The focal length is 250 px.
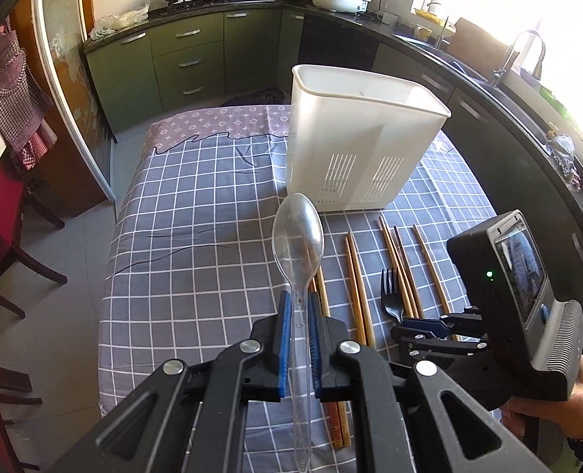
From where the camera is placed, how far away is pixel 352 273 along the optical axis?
0.255 meters

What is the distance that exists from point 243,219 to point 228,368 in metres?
0.224

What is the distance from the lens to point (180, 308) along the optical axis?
221 millimetres

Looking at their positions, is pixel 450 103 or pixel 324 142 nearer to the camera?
pixel 324 142

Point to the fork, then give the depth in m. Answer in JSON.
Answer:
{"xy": [392, 298], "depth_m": 0.244}

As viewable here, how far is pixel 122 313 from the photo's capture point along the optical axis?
0.685ft

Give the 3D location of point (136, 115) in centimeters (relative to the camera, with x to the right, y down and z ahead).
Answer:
(-107.2, -83.7, 129.3)

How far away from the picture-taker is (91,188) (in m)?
0.968

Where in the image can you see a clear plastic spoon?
(298,234)

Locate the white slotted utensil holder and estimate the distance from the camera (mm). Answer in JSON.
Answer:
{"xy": [360, 138], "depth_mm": 193}

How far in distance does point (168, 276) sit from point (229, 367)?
7.95 inches

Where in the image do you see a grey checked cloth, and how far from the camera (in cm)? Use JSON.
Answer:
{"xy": [204, 226], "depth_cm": 27.1}

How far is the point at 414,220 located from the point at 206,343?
0.970ft

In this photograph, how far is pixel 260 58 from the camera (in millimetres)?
1430

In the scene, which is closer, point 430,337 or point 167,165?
point 430,337

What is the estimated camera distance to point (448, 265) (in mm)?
275

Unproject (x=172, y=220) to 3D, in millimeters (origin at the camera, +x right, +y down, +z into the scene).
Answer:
(-143, -20, 271)

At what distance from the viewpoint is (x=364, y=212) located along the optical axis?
0.991 feet

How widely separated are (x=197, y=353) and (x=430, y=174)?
0.421 metres

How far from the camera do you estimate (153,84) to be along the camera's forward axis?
3.868ft

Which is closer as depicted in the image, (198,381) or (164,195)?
(198,381)
